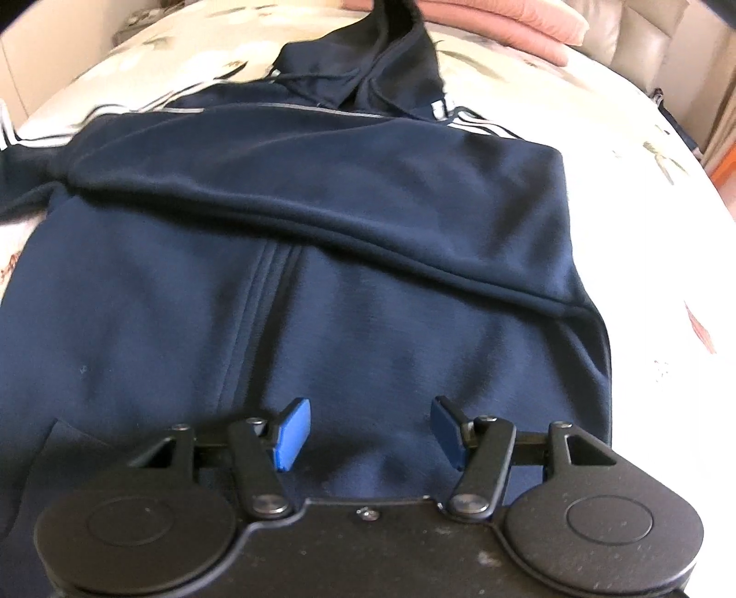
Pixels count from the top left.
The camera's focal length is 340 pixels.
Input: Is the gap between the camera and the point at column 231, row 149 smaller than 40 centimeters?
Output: Yes
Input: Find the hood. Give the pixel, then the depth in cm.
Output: column 396, row 59, 35.0 centimeters
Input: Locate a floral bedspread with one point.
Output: column 644, row 192
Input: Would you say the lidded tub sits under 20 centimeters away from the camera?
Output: No lidded tub visible
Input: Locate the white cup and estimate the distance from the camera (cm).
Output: Not visible
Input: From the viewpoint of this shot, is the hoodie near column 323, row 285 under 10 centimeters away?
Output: No
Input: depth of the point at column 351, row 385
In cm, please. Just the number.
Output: 18.3
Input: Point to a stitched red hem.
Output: Not in the image
